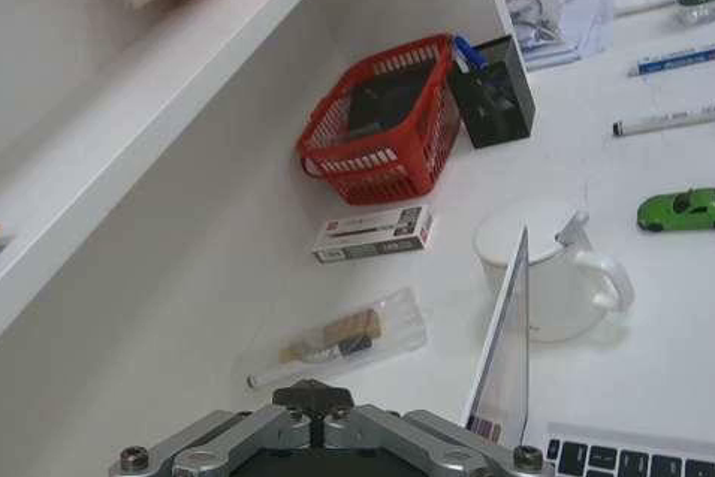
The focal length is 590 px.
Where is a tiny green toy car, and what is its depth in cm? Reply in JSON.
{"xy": [691, 207], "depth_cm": 50.2}
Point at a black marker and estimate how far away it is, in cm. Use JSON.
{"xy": [682, 118], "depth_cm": 60.7}
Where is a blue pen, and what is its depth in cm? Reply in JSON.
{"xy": [694, 51], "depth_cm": 67.4}
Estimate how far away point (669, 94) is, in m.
0.660
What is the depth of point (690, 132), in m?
0.599
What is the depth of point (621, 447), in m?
0.402
